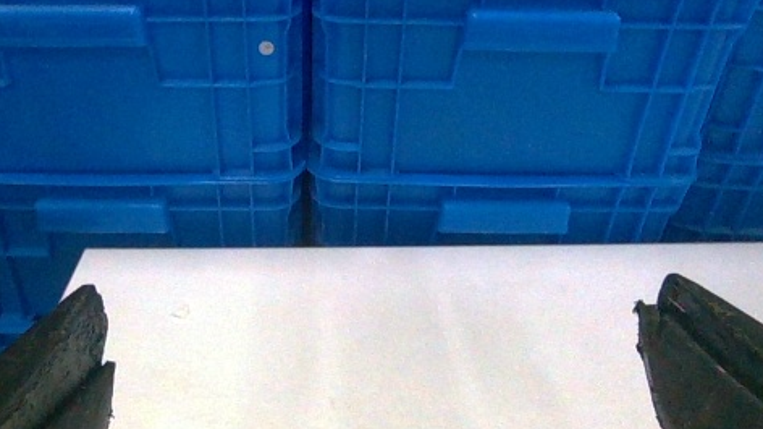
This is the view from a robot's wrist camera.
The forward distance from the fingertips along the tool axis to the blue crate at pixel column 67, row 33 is 33.7 cm.
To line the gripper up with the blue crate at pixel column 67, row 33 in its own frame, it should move 17.4 cm left and 7.4 cm down.
